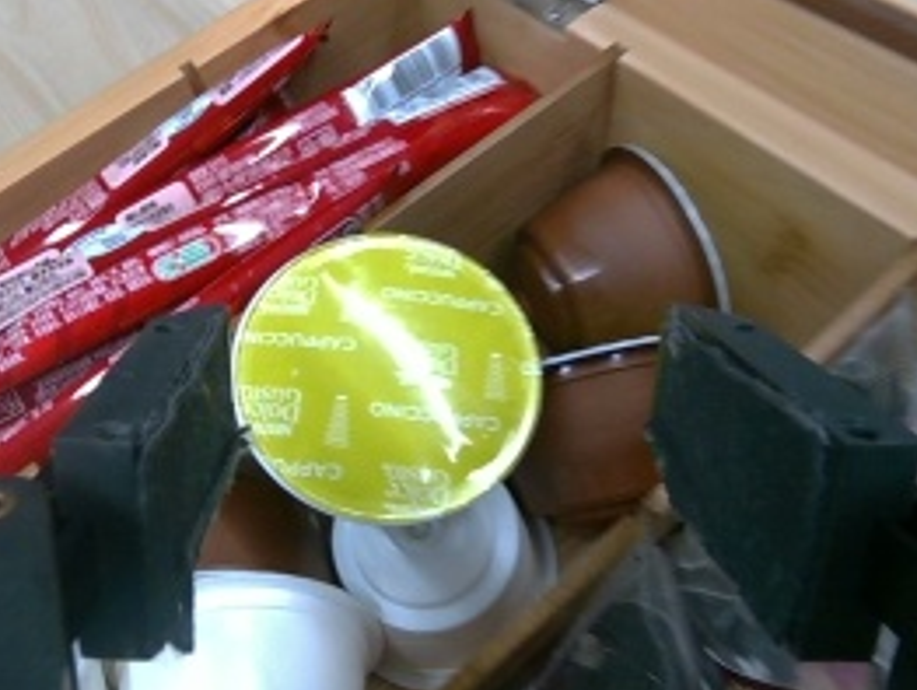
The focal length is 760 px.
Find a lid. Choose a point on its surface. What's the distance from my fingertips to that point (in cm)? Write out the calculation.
Where the fingertips would meet: at (436, 348), depth: about 11.2 cm
Lid: at (386, 348), depth: about 13.1 cm
Forward = object depth - fingertip depth = 13.1 - 11.2 = 1.9 cm
Right of the fingertips: about -0.7 cm
Down from the fingertips: about 0.1 cm
Total distance = sqrt(forward^2 + right^2 + down^2) = sqrt(1.9^2 + (-0.7)^2 + 0.1^2) = 2.0 cm
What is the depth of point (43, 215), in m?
0.169
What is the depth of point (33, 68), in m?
0.313
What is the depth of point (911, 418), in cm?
13.0
